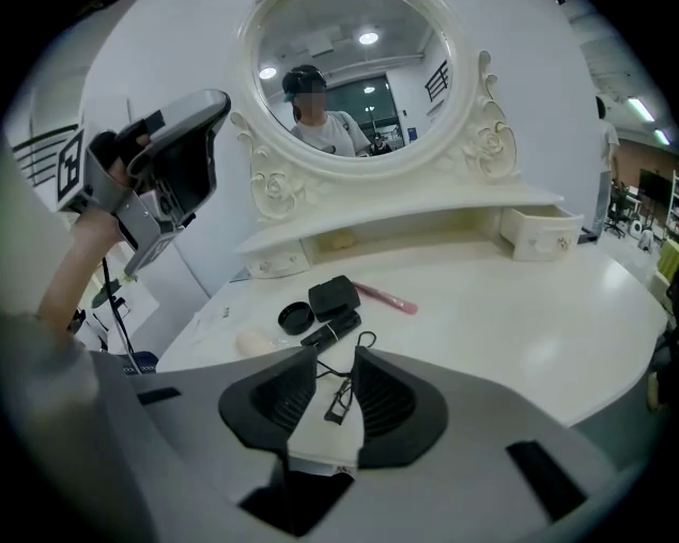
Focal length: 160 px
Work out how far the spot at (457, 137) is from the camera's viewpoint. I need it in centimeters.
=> 23.0
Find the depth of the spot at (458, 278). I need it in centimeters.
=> 20.7
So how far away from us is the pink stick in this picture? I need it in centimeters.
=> 21.1
